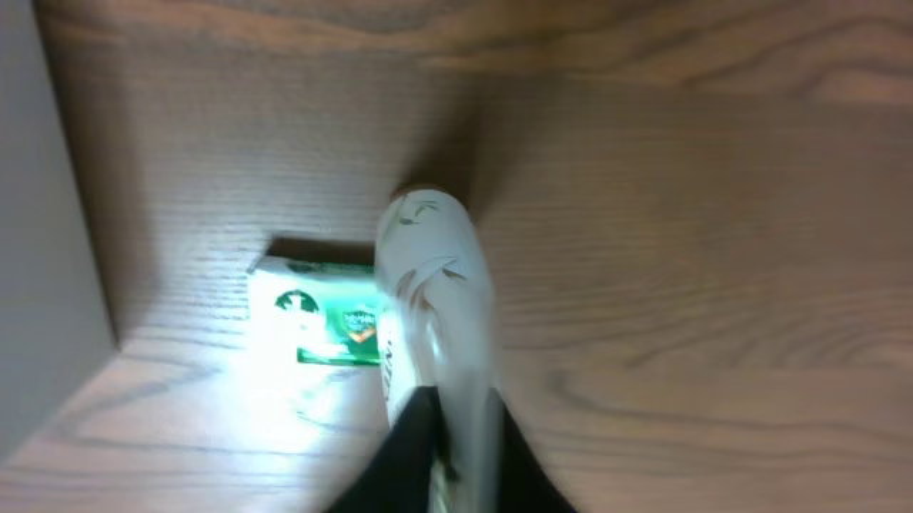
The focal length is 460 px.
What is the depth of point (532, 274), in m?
0.28
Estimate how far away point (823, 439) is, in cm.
35.5
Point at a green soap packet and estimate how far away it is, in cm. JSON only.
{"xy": [315, 299], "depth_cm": 24.0}
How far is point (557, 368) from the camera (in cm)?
30.6
